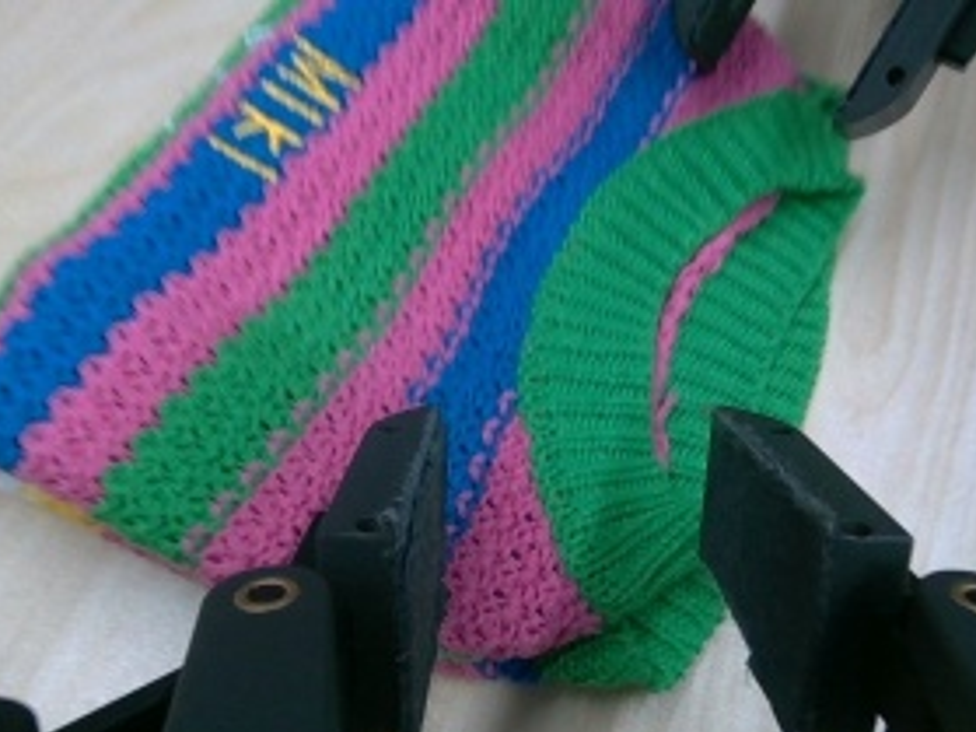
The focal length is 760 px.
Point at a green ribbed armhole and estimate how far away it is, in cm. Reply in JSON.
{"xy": [764, 148], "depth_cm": 16.0}
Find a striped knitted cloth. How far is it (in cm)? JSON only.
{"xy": [467, 218], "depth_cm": 14.4}
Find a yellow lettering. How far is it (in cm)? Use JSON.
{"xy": [225, 148], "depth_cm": 13.5}
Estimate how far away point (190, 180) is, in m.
0.120
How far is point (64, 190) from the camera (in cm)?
16.3
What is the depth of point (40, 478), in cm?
11.1
